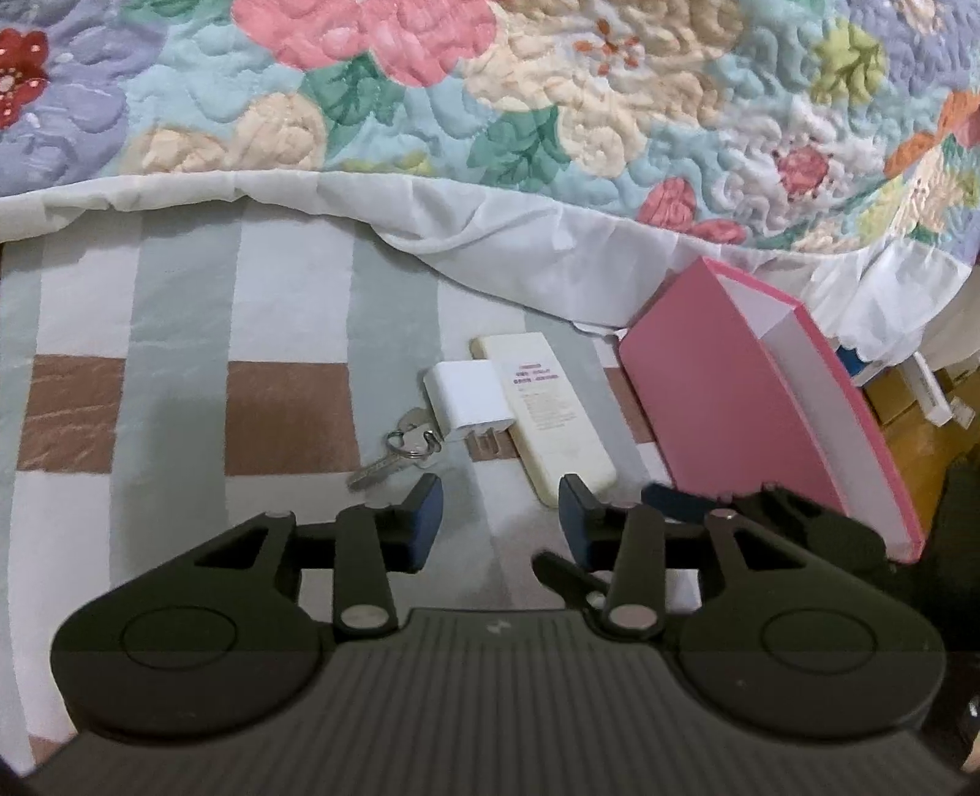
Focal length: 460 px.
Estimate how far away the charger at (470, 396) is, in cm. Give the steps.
Real size ≈ 4.5 cm
Edge pixels: (432, 411), (501, 385)
Size in the image = √((501 - 432)² + (411 - 385)²) = 74 px
Depth = focal length × real size / size in the image = 460 × 4.5 / 74 = 28.0 cm
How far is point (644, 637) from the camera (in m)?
0.056
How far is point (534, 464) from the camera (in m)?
0.264
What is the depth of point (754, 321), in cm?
40.4
